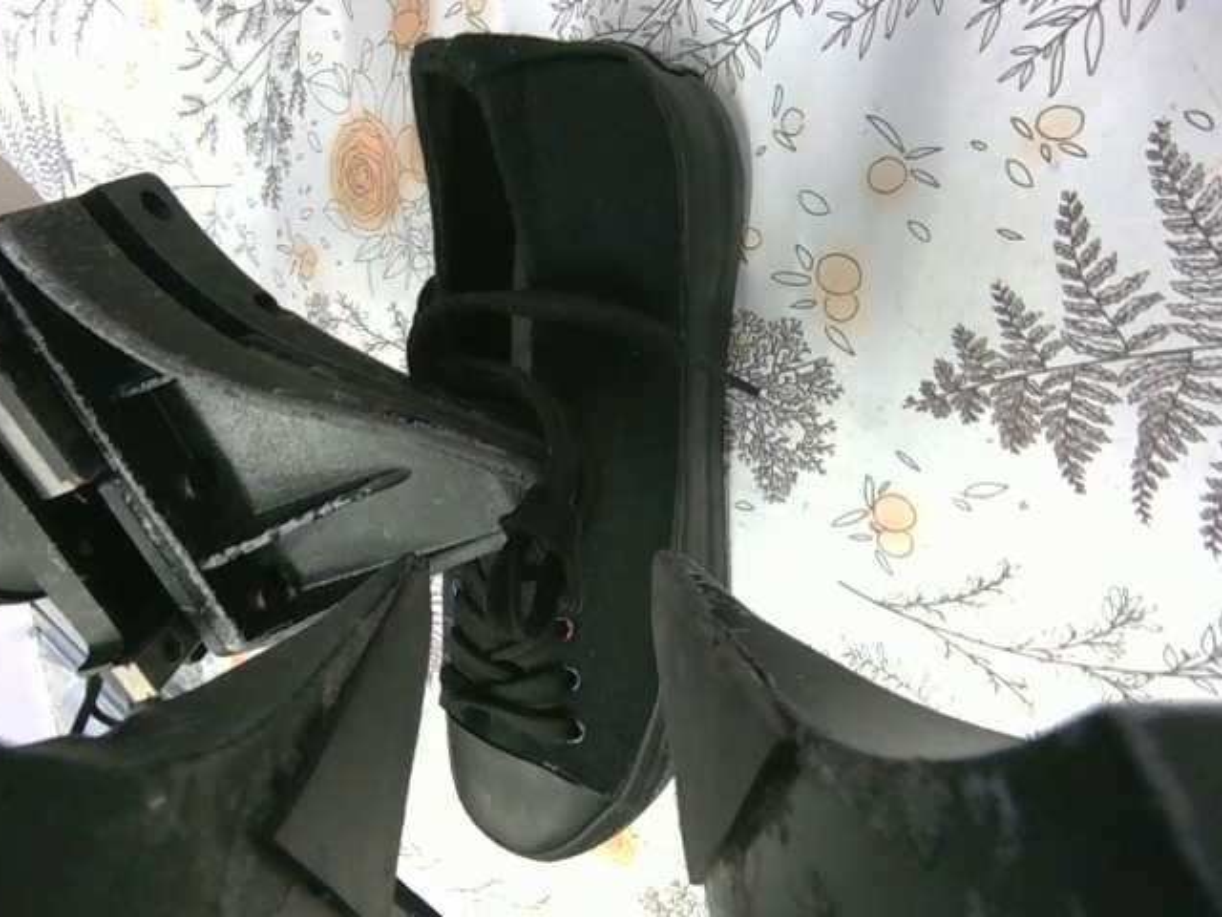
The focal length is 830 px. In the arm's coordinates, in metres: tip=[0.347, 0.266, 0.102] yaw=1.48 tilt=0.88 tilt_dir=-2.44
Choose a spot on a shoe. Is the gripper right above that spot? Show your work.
Shoe: at (579, 142)
Where the gripper would land: (780, 452)
Error right in the picture ≈ -0.026 m
Error up in the picture ≈ 0.076 m
Picture right, in the arm's axes = (cos(yaw), sin(yaw)) = (cos(1.48), sin(1.48)) = (0.091, 0.996)
Picture up, in the arm's axes = (-sin(yaw), cos(yaw)) = (-0.996, 0.091)
Move = error right * picture right + error up * picture up = -0.026 * (0.091, 0.996) + 0.076 * (-0.996, 0.091) = (-0.078, -0.019) m
Goal = tip + move = (0.347, 0.266) + (-0.078, -0.019) = (0.269, 0.247) m
Length of the move = sqrt((-0.078)^2 + (-0.019)^2) = 0.080 m
Lined up (within 0.02 m)? 0.080 >= 0.02, so no
